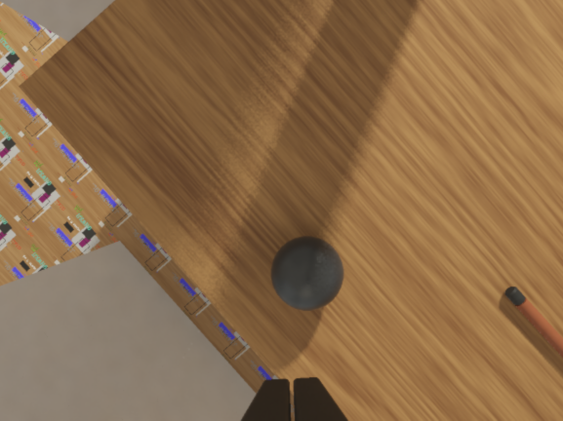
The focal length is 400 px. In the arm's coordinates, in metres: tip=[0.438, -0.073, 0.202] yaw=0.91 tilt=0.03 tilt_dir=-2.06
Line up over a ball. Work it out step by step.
Ball: pixel (306, 273)
Going straight down, the gripper lands at: (293, 282)
Gap right in the picture: about 0.008 m
Gap up in the picture: about 0.006 m
Picture right, in the arm's axes = (cos(yaw), sin(yaw)) = (cos(0.91), sin(0.91)) = (0.614, 0.790)
Picture up, in the arm's axes = (-sin(yaw), cos(yaw)) = (-0.790, 0.614)
Move = gap right * picture right + gap up * picture up = 0.008 * (0.614, 0.790) + 0.006 * (-0.790, 0.614) = (0.000, 0.010) m
Goal = tip + move = (0.438, -0.073) + (0.000, 0.010) = (0.438, -0.063) m
Length of the move = sqrt(0.000^2 + 0.010^2) = 0.010 m
Lined up already (within 0.02 m)? 0.010 < 0.02, so yes
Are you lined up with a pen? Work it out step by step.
Pen: pixel (556, 341)
Going straight down, the gripper lands at: (293, 282)
Gap right in the picture: about 0.163 m
Gap up in the picture: about -0.052 m
Picture right, in the arm's axes = (cos(yaw), sin(yaw)) = (cos(0.91), sin(0.91)) = (0.614, 0.790)
Picture up, in the arm's axes = (-sin(yaw), cos(yaw)) = (-0.790, 0.614)
Move = gap right * picture right + gap up * picture up = 0.163 * (0.614, 0.790) + (-0.052) * (-0.790, 0.614) = (0.141, 0.097) m
Goal = tip + move = (0.438, -0.073) + (0.141, 0.097) = (0.579, 0.024) m
Length of the move = sqrt(0.141^2 + 0.097^2) = 0.171 m
Lined up (within 0.02 m)? 0.171 >= 0.02, so no
